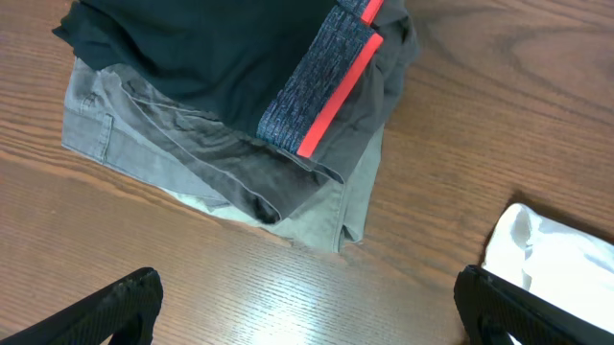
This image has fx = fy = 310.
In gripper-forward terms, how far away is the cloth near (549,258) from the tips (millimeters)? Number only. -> 157
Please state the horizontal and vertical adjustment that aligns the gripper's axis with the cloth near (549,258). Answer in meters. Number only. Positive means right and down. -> 0.228, 0.129
